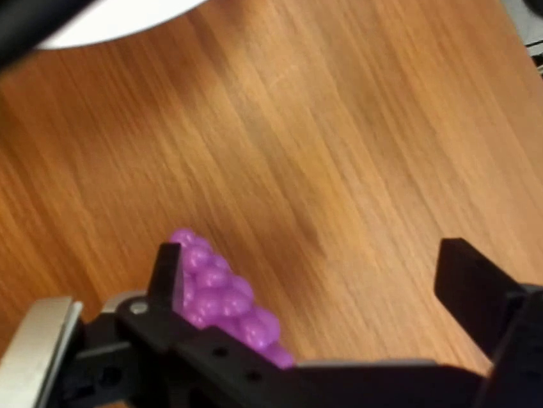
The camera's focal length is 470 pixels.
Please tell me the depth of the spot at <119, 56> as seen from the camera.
21.0 cm
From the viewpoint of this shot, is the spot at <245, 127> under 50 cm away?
Yes
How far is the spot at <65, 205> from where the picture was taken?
20.1 cm
